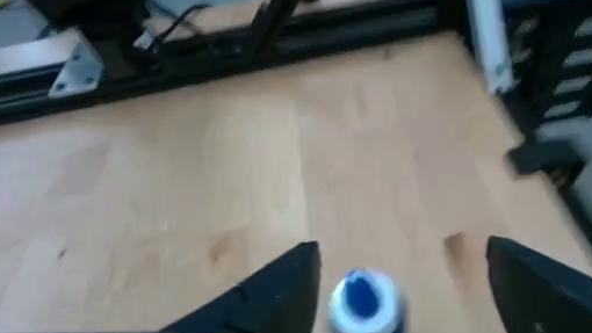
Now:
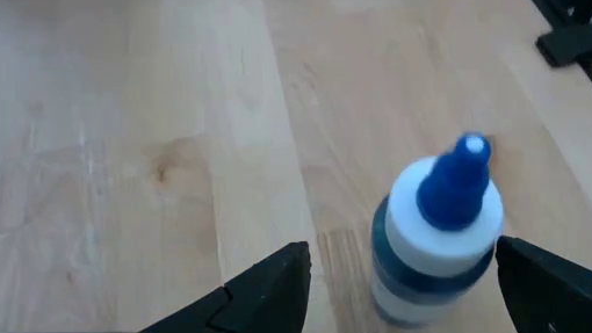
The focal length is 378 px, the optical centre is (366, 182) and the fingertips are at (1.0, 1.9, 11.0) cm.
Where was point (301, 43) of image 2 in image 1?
[322, 157]
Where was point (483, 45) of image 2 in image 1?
[460, 159]
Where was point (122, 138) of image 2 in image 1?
[191, 229]
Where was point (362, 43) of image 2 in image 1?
[368, 157]
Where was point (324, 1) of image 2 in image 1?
[343, 124]
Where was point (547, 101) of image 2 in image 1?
[508, 205]
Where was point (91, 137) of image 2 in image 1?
[170, 227]
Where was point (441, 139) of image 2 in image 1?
[419, 236]
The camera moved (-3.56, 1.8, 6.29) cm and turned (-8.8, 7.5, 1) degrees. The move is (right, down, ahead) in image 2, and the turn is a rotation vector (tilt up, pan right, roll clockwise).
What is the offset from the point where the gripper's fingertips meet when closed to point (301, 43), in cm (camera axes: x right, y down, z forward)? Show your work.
Same point in image 1: (322, 157)
Lens distortion: small
With the camera's turn undone = (322, 157) rotated by (8.8, -7.5, -1) degrees = (268, 97)
Shift in y = 97 − 43 = 54 px
Pixels from centre = 97 − 182 = -85 px
Depth = (focal length × move down − pixels from centre × move ahead) / shift = (378 × 1.8 − (-85) × 6.29) / 54 = (680.4 − (-534.65)) / 54 = 1215.05 / 54 = 22.5 cm
Right of the camera = (x − centre x) × depth / focal length = (301 − 366) × 22.5 / 378 = -3.9 cm
Down from the camera = (y − centre y) × depth / focal length = (43 − 182) × 22.5 / 378 = -8.3 cm
From the fingertips = (right, down, depth) − fingertips = (-3.9, -8.3, 22.5) − (1.0, 1.9, 11.0) = (-4.9, -10.2, 11.5) cm
Would the fingertips close on that exact spot? no
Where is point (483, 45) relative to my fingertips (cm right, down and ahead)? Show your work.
Same point in image 1: (460, 159)
Lens distortion: small
With the camera's turn undone = (460, 159) rotated by (8.8, -7.5, -1) degrees = (409, 100)
Shift in x = 409 − 483 = -74 px
Pixels from centre = 409 − 366 = 43 px
Depth = (focal length × move right − pixels from centre × move ahead) / shift = (378 × (-3.56) − 43 × 6.29) / (-74) = (-1345.68 − 270.47) / (-74) = -1616.15 / (-74) = 21.8 cm
Right of the camera = (x − centre x) × depth / focal length = (483 − 366) × 21.8 / 378 = 6.7 cm
Down from the camera = (y − centre y) × depth / focal length = (45 − 182) × 21.8 / 378 = -7.9 cm
From the fingertips = (right, down, depth) − fingertips = (6.7, -7.9, 21.8) − (1.0, 1.9, 11.0) = (5.7, -9.8, 10.8) cm
Would the fingertips close on that exact spot? no
